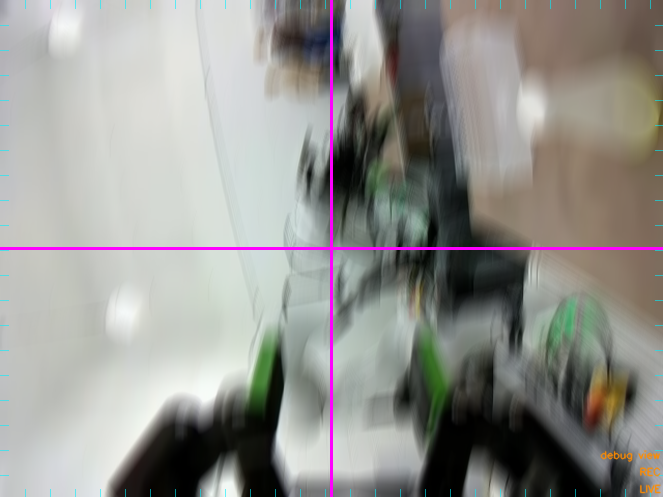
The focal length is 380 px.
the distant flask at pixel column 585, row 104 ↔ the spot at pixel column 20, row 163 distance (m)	5.28
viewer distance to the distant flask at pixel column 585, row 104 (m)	0.24
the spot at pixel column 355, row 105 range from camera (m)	2.40
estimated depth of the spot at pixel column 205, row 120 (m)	3.99
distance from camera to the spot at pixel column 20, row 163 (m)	3.41
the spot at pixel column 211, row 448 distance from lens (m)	0.09
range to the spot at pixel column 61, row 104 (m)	3.59
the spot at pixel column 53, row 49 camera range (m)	3.30
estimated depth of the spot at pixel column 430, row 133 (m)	3.83
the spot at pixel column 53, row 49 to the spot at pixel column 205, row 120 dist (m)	2.47
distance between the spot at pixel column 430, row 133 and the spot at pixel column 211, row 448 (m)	4.14
